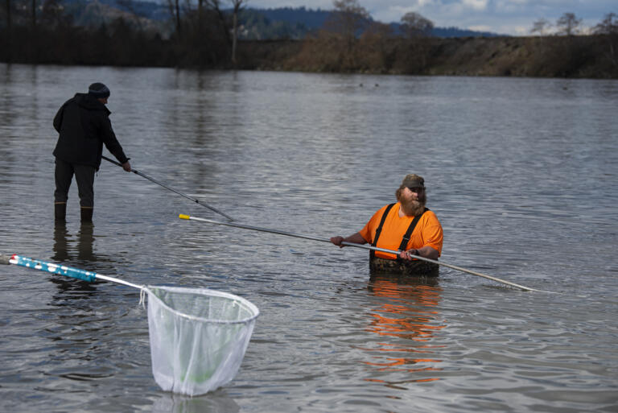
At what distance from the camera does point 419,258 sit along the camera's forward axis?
7.36 metres

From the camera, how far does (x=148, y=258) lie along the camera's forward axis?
872 cm

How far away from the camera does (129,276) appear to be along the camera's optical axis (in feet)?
26.1

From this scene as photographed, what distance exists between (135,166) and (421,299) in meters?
9.87

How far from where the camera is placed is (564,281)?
27.6ft

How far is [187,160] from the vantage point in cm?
1739

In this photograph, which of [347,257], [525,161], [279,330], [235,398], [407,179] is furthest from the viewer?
[525,161]

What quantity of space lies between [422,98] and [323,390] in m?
43.1

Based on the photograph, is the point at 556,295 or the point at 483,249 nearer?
the point at 556,295

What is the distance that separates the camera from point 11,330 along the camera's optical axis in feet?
19.9

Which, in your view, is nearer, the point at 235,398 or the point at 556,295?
the point at 235,398

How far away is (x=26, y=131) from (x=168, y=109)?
11.2 metres

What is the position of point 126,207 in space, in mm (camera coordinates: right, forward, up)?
(-2499, 11820, -11)

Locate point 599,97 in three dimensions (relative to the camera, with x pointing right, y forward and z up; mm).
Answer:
(17274, 51344, 6516)

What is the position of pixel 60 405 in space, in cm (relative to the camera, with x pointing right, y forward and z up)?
(-138, 480, -111)

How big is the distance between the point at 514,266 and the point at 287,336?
3679mm

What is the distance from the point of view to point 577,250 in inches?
390

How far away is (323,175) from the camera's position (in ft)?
51.0

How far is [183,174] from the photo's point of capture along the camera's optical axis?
604 inches

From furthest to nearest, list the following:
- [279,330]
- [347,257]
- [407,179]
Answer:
[347,257] > [407,179] > [279,330]

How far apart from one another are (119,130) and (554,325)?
18.0 meters

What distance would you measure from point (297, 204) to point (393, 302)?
17.5 feet
